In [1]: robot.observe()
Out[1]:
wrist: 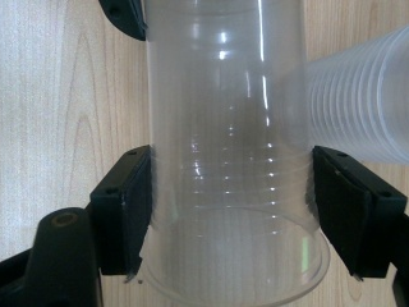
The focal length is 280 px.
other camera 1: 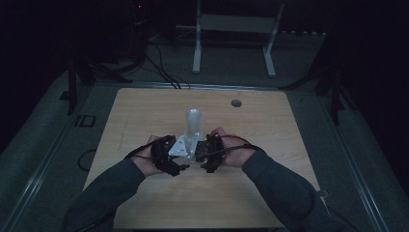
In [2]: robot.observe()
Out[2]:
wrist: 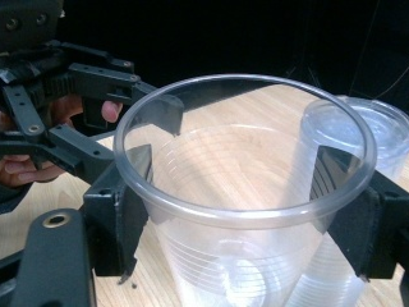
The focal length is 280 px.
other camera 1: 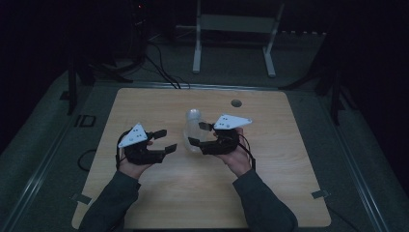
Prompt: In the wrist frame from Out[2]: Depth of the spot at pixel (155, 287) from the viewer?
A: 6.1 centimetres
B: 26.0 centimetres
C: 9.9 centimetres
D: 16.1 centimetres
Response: B

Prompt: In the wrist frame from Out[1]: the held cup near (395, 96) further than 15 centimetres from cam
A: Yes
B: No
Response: B

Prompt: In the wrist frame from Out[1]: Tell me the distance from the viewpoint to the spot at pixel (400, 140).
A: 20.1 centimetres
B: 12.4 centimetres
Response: B

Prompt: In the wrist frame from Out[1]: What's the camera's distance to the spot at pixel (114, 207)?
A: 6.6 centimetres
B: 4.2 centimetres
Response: A

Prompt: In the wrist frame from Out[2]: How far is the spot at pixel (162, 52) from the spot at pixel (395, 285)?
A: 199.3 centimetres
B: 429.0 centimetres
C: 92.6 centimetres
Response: C

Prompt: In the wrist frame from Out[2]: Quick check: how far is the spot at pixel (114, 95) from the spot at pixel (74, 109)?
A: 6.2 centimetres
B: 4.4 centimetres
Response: B

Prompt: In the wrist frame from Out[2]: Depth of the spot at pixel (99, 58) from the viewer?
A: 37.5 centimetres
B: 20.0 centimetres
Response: B

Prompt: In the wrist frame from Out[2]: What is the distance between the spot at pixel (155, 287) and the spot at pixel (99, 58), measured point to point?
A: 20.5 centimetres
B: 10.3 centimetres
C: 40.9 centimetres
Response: A

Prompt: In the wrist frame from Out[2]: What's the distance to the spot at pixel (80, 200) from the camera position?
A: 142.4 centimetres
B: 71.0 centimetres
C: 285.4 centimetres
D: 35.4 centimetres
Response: D

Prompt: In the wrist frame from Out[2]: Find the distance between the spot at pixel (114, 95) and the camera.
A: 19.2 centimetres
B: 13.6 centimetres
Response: A

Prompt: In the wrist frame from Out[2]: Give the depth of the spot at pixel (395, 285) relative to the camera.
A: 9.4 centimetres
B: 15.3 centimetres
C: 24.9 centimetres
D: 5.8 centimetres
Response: C

